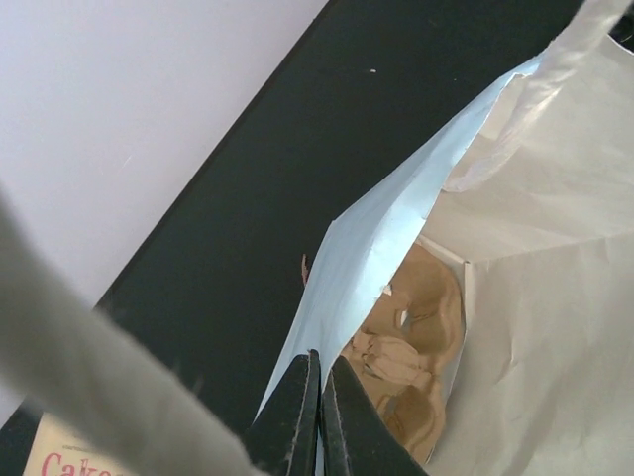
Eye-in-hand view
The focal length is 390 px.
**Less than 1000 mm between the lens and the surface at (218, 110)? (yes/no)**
yes

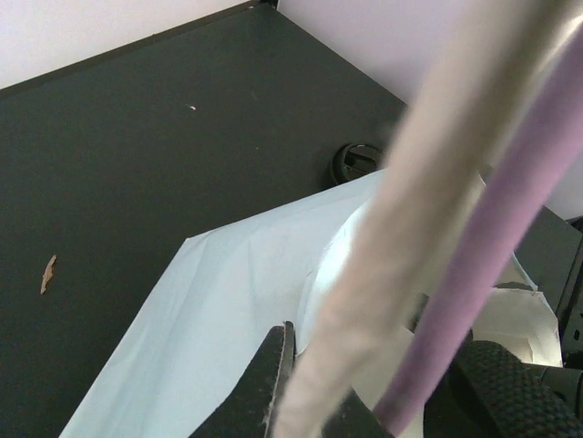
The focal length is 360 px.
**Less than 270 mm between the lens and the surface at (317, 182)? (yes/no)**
no

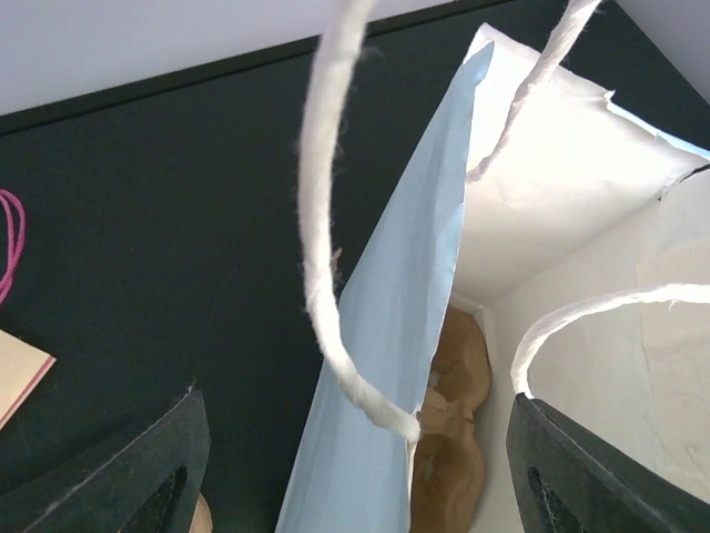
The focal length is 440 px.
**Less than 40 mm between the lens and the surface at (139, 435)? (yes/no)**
no

